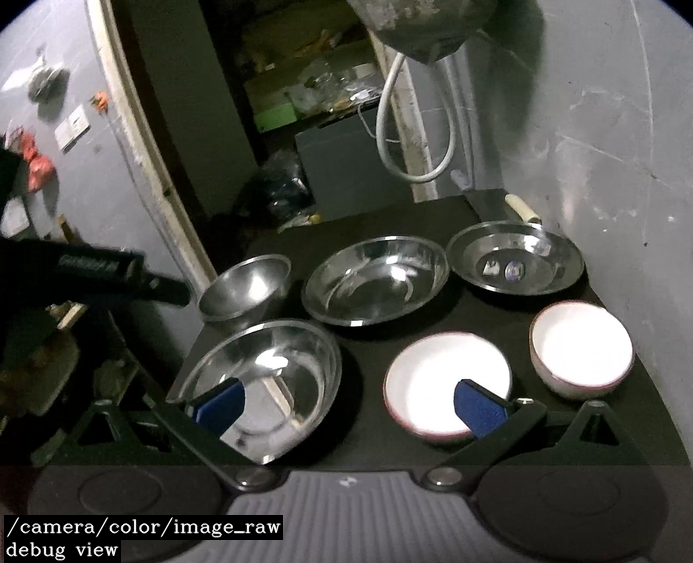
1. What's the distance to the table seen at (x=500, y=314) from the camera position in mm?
293
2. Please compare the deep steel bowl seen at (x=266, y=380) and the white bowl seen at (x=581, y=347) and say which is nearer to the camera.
white bowl
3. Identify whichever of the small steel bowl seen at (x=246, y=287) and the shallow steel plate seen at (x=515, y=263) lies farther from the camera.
small steel bowl
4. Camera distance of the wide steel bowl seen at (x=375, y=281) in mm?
398
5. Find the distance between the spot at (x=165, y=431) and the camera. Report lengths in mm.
67
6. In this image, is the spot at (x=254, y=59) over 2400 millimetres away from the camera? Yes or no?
no
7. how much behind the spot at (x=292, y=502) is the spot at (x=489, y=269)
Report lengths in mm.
302
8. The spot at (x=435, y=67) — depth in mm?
615
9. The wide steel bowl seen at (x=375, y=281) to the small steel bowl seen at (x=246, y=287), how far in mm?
170
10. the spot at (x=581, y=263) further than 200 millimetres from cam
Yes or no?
yes
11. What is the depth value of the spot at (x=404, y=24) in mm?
311
